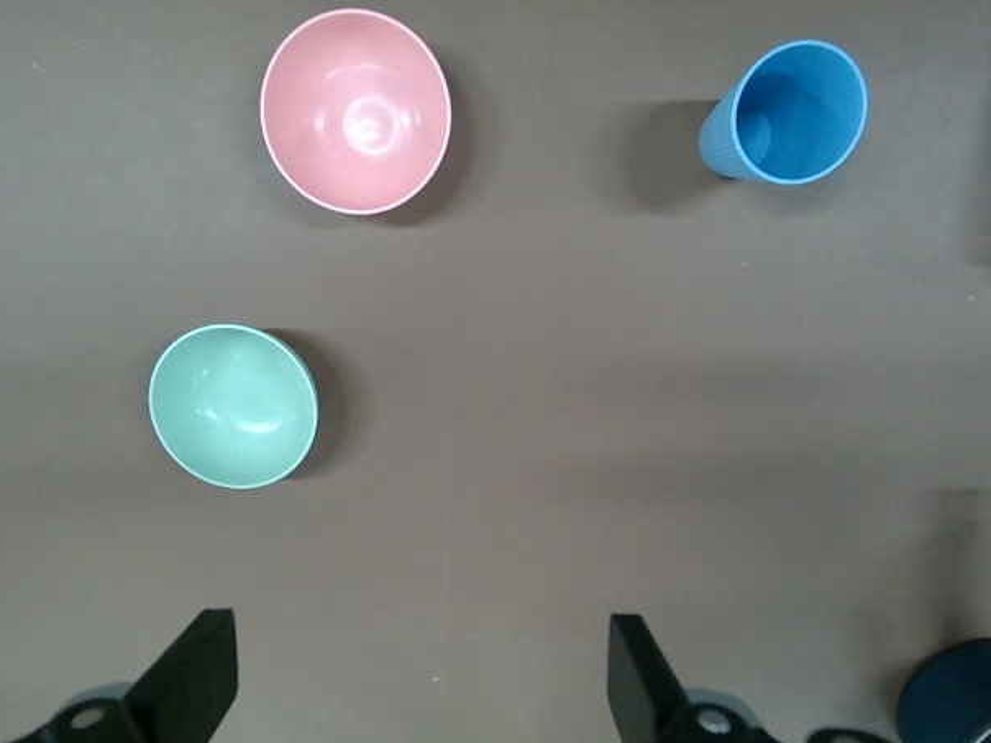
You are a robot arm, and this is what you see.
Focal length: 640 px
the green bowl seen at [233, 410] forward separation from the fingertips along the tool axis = 385 millimeters
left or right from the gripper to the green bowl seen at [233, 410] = left
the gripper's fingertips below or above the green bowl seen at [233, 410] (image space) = below
